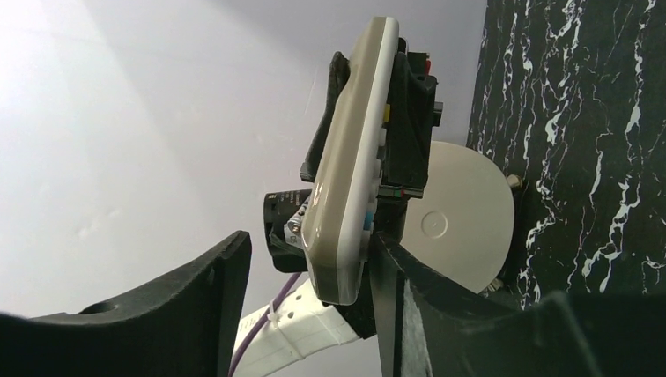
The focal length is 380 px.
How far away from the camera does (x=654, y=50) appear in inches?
14.97

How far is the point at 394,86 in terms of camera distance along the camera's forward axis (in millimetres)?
176

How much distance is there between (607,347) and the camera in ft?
0.103

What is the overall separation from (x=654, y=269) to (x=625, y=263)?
0.094 feet

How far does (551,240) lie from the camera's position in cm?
48.2

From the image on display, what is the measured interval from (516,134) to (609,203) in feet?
0.725

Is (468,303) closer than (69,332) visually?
No

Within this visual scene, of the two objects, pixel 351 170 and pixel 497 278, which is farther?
pixel 497 278

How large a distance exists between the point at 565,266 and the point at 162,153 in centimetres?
68.4

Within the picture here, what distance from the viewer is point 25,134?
703 millimetres

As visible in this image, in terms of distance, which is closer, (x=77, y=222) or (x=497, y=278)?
(x=497, y=278)

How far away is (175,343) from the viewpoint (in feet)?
0.237

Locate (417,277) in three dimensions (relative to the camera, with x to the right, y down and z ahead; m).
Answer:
(0.021, 0.022, 0.095)

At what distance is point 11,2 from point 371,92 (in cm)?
87.7

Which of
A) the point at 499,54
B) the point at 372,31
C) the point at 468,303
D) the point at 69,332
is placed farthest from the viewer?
the point at 499,54

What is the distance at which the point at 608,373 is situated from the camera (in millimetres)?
30

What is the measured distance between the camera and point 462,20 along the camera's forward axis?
790mm

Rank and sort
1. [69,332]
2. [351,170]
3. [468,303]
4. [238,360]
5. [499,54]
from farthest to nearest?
[499,54]
[238,360]
[351,170]
[468,303]
[69,332]

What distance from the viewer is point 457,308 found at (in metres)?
0.073

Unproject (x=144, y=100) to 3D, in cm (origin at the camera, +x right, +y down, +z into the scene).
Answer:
(-36.2, -16.8, 72.5)

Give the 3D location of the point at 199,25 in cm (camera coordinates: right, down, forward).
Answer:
(-25.8, -31.3, 73.4)

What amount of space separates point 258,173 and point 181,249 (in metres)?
0.211

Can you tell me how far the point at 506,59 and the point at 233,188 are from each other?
55.2 cm
